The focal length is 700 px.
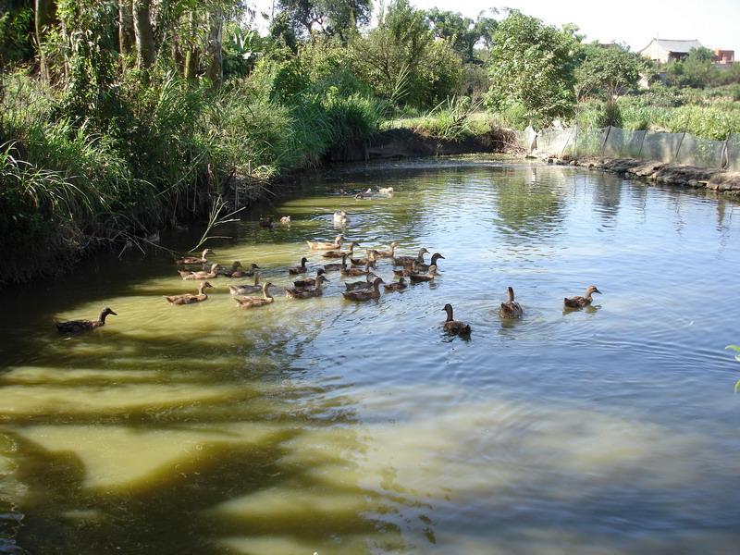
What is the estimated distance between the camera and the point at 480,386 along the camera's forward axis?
291 inches

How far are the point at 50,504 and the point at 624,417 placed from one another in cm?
507

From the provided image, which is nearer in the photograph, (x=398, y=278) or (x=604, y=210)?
(x=398, y=278)

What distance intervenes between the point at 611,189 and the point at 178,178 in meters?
14.2

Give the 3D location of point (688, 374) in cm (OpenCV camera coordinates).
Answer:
(353, 107, 770)

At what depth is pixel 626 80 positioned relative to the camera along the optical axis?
53281 mm

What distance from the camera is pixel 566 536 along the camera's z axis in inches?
192

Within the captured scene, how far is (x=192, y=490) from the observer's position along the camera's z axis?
5.45 metres

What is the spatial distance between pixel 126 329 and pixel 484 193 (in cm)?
1442

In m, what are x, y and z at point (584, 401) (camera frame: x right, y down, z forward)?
(2.16, 1.25, 7.02)

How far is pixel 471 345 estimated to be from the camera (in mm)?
8578

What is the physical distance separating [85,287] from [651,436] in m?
8.67

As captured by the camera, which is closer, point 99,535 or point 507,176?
point 99,535

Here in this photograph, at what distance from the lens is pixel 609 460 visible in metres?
5.91

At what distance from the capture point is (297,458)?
593 cm

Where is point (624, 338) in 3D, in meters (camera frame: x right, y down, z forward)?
(3.21, 0.76, 8.78)

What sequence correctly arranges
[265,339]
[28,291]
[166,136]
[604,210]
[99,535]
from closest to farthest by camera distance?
[99,535] < [265,339] < [28,291] < [166,136] < [604,210]

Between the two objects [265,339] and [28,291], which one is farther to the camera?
[28,291]

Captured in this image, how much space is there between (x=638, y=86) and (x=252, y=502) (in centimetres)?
5925

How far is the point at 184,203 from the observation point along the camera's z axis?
15.7 m

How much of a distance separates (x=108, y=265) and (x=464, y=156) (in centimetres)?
2418

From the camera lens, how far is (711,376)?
7.61 metres

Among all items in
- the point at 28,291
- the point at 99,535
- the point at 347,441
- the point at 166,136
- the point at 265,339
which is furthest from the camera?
the point at 166,136
